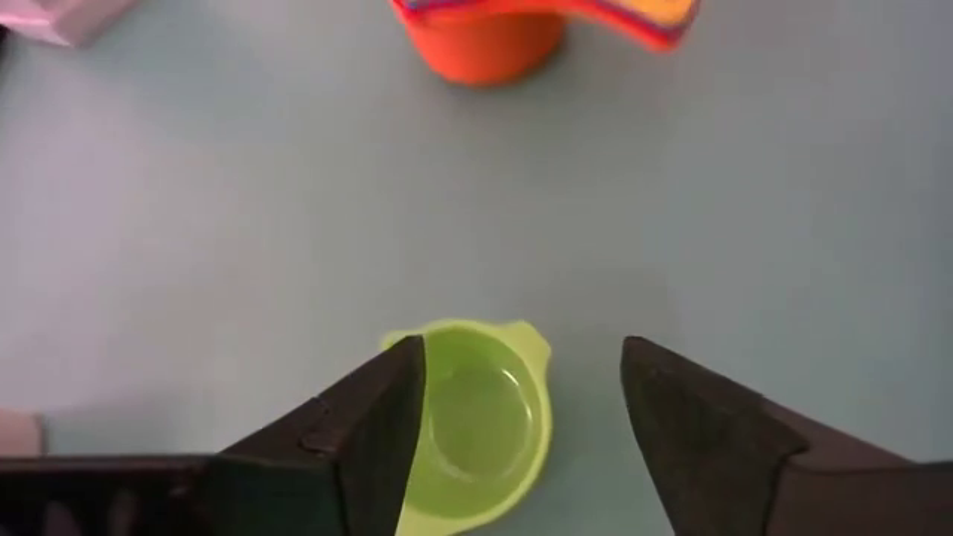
quick check: the green cup seen at <480, 420> left or right of the tool tip
[1] right [2] left
=> 2
Which direction along the image's vertical axis must the gripper shift to point at the green cup seen at <480, 420>?
[1] down [2] up
=> 1
Camera distance of the green cup seen at <480, 420>?
[1] 68 inches [2] 7 inches [3] 32 inches [4] 15 inches
=> 2
